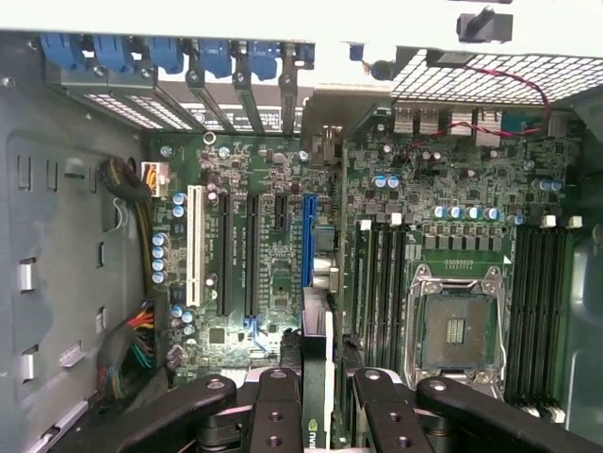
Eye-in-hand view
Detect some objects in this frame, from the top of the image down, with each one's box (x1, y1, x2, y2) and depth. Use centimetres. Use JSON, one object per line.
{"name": "green computer motherboard", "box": [150, 116, 580, 389], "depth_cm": 28.0}
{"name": "black cable bundle", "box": [99, 157, 152, 297], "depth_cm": 20.7}
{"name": "black cable bundle", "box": [97, 303, 155, 400], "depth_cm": 22.3}

